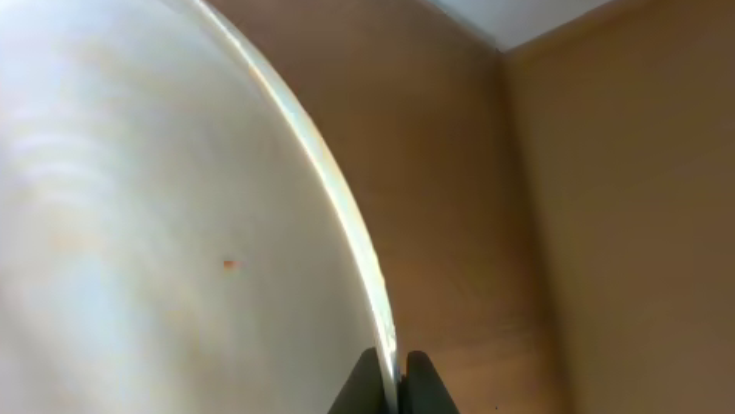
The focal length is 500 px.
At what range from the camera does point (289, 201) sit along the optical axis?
112 mm

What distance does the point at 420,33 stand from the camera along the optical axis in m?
0.589

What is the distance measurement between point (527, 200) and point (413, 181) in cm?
25.4

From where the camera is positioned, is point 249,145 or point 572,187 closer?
point 249,145

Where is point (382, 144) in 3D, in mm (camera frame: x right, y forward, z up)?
(15, 478, 60)

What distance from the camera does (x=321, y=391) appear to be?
0.386ft

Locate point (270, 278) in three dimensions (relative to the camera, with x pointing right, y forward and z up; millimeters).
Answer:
(-23, 120, -17)

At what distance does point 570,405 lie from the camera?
1.996 feet

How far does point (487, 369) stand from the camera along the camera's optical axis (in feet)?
1.654

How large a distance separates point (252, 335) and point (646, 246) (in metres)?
0.586

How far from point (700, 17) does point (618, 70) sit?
10.5 centimetres

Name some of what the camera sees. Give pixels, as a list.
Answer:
- held plate (105, 226)

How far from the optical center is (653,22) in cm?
60.4

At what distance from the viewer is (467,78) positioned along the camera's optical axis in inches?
25.45

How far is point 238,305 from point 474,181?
1.605ft

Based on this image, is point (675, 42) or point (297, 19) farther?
point (675, 42)

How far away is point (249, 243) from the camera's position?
0.121 m

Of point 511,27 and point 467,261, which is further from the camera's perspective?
point 511,27
